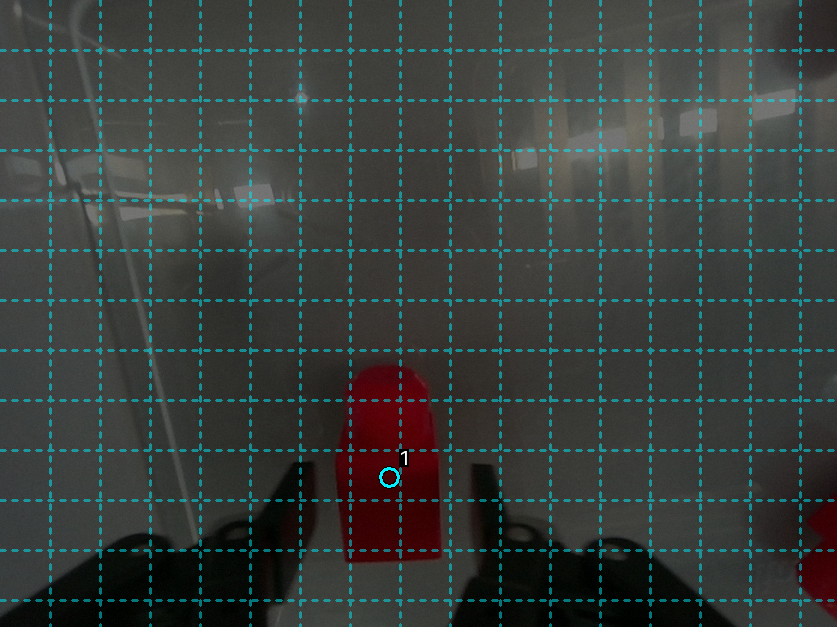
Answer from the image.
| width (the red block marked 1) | 0.030 m |
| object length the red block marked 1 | 0.061 m |
